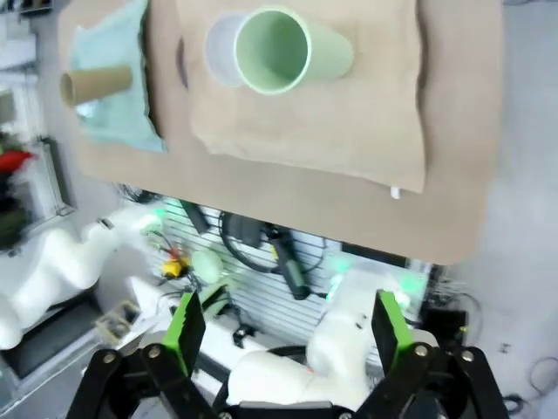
[request] Along the viewing direction, how far away is pixel (364, 297), in m? Just the number.
[reply] 0.61
[request] What is the distance between the camera and pixel (68, 185), in m? Just the number.
[reply] 3.28
[request] Determine the distance from pixel (139, 297) to pixel (69, 366). Answer in m. Just the number.
[reply] 3.02
[request] Determine whether pixel (69, 366) is positioned farther from the camera than pixel (139, 297). Return a boolean.
[reply] true
[request] Of pixel (90, 347) and pixel (413, 217), which is a longer way from the camera?
[reply] pixel (90, 347)
[request] Could you estimate how far pixel (474, 120) is from the camera, in m? Just the number.
[reply] 0.34
